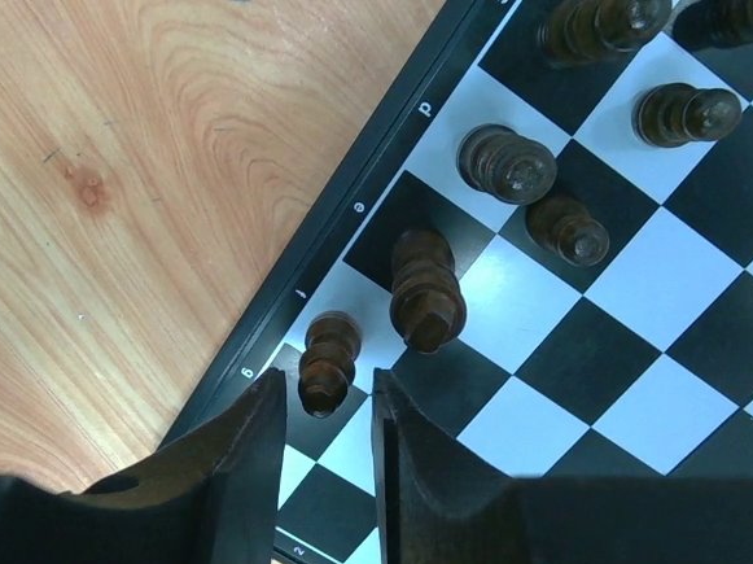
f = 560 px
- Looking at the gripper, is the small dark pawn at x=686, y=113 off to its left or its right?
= right
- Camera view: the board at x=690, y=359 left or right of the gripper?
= right
